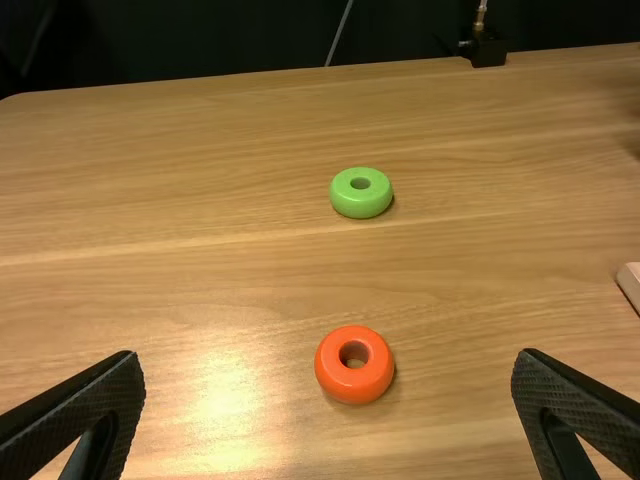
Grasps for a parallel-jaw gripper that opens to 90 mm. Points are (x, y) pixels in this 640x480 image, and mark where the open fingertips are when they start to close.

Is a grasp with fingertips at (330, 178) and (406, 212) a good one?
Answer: Yes

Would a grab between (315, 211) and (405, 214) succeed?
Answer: No

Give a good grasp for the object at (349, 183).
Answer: [[317, 198], [404, 199]]

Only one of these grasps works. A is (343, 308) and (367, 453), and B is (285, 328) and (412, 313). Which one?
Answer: A

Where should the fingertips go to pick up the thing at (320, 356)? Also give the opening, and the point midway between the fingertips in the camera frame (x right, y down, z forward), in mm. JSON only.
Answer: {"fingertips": [[296, 369], [411, 373]], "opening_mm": 64, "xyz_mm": [17, 74, 218]}

